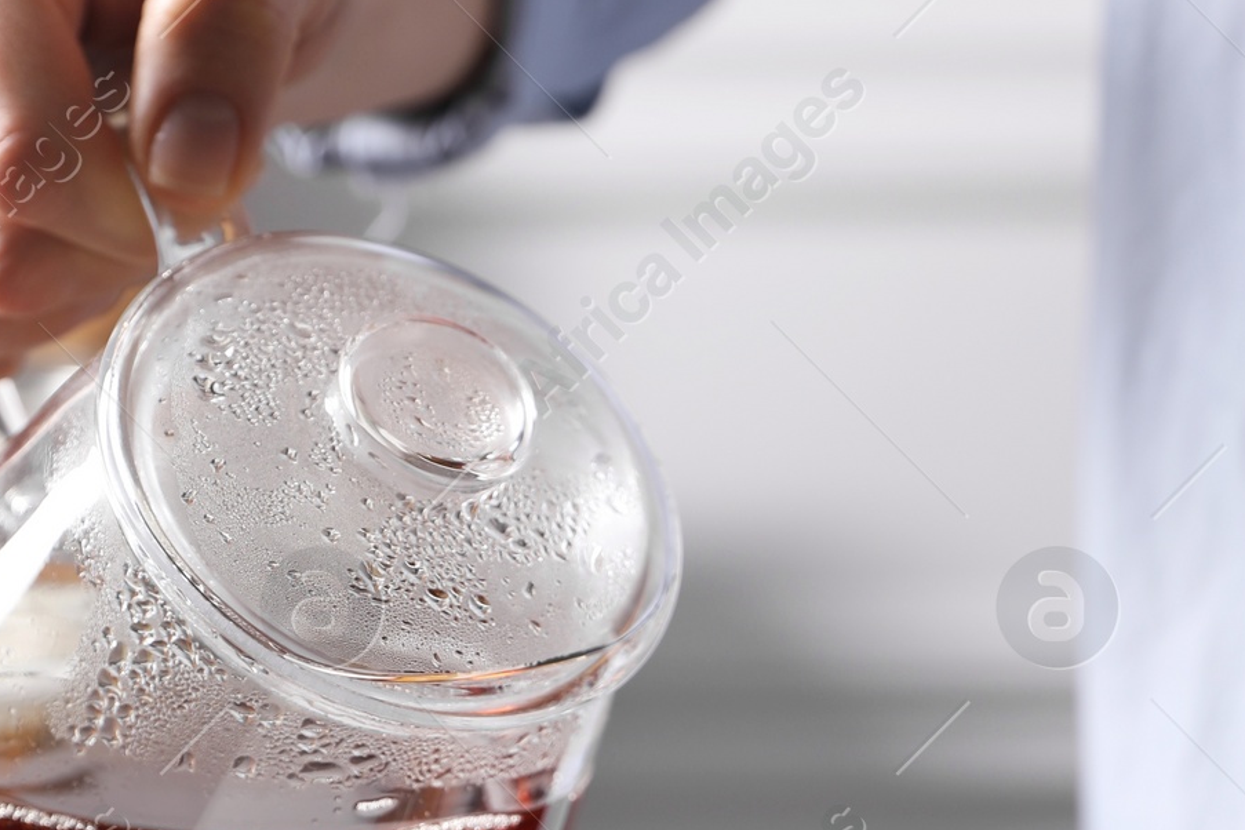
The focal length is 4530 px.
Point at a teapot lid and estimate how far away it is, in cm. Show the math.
Location: (386, 477)
Edges: (115, 332), (658, 637)
Span in pixels = sqrt((658 - 115)^2 + (637 - 332)^2) = 623 px
Physical span: about 7.5 cm
Distance = focal length * physical span / span in pixels = 4530 * 7.5 / 623 = 54.5 cm
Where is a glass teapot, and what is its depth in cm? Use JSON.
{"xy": [228, 742], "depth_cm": 54.3}
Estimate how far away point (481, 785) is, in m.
0.557
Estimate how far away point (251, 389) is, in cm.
54.6
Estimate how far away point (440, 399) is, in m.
0.553
